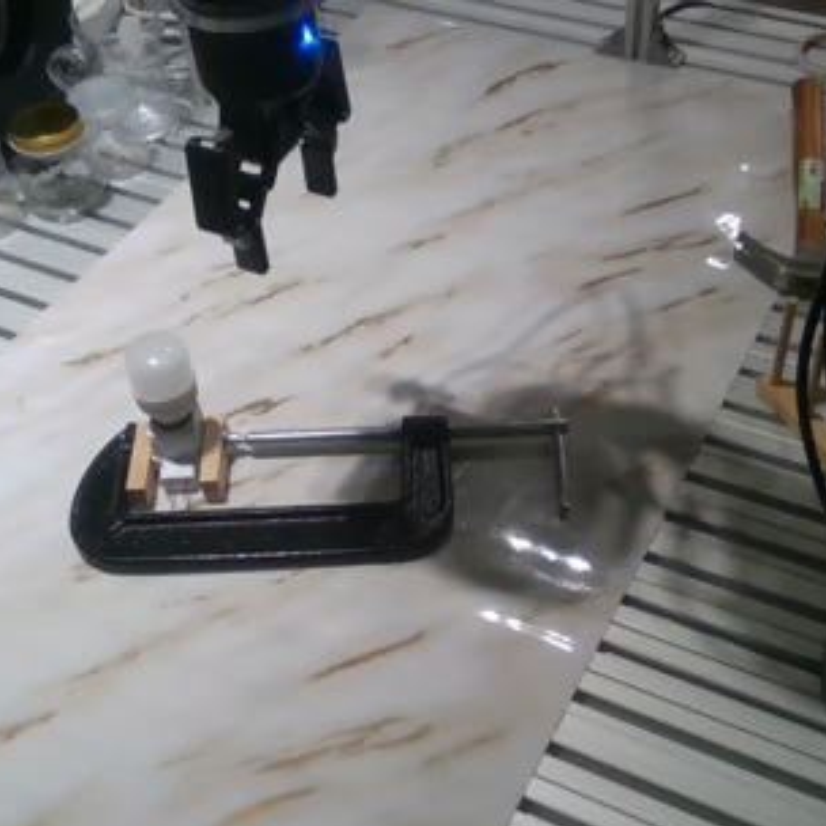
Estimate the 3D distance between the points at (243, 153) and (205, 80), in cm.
5.0
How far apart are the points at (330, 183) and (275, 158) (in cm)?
9.1
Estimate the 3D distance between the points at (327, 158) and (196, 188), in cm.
12.3
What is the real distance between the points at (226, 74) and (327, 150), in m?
0.127
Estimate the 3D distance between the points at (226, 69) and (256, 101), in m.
0.024
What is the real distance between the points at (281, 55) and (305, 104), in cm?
6.3
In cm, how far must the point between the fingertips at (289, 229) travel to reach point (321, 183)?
4.4
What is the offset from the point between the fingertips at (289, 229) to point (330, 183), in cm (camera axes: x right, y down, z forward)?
2.6, -3.4, 1.4
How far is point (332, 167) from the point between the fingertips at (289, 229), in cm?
5.2
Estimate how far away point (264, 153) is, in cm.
75.3
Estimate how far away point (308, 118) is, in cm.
77.3
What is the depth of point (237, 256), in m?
0.789
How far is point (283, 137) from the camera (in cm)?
75.5
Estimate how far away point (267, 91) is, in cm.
71.6
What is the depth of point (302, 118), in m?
0.773
